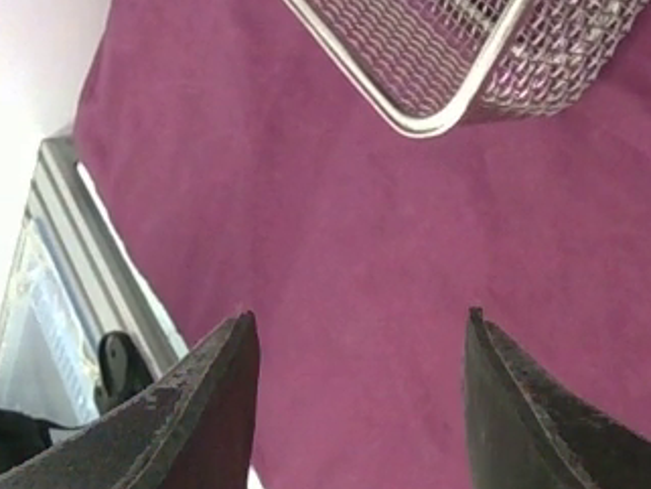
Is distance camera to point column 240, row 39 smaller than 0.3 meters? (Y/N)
N
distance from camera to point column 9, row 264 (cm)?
81.8
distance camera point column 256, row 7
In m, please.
0.468
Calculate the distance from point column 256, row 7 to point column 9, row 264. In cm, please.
45.6
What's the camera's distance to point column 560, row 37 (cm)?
26.5
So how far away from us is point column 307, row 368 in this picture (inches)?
17.4
